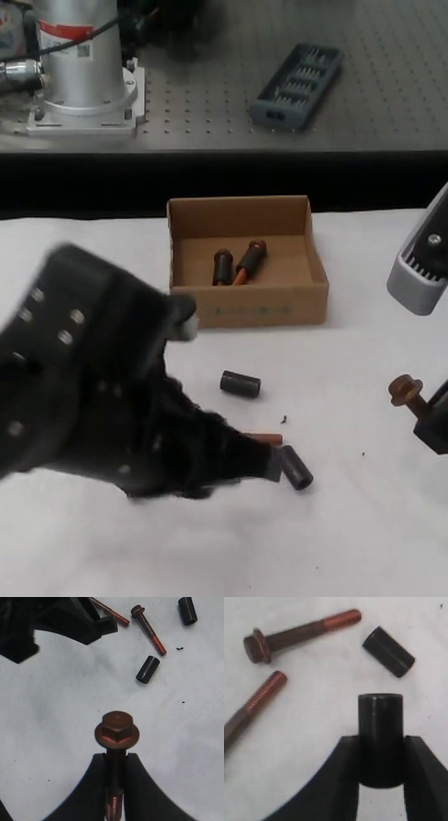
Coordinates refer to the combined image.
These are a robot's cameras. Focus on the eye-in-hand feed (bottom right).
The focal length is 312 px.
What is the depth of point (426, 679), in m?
0.236
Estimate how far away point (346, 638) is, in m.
0.221
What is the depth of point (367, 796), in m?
0.204
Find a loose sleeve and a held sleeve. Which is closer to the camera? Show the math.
Loose sleeve: at (389, 651), depth ≈ 21.3 cm
Held sleeve: at (380, 728), depth ≈ 10.6 cm
Depths: 10.6 < 21.3
Closer to the camera: held sleeve
